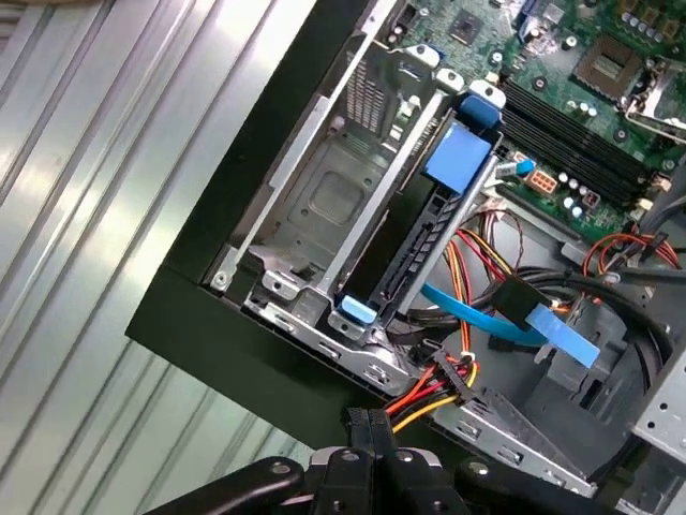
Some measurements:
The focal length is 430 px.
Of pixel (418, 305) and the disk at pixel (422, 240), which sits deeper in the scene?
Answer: pixel (418, 305)
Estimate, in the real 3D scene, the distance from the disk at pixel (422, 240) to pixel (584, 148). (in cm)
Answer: 20.6
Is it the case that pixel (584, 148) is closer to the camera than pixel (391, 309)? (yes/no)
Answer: no
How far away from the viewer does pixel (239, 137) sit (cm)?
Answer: 17.6
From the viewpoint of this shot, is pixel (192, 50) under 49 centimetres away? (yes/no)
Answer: yes
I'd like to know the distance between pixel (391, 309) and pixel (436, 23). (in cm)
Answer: 24.5
